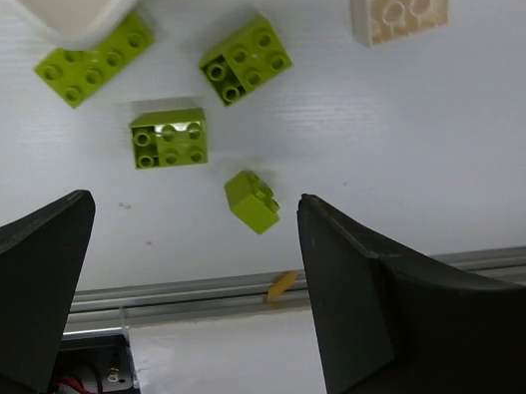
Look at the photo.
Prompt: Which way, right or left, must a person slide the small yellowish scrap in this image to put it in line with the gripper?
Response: left

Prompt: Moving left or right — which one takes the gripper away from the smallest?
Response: left

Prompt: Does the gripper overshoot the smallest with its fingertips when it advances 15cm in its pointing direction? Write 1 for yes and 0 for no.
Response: 1

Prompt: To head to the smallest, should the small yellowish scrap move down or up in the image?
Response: up

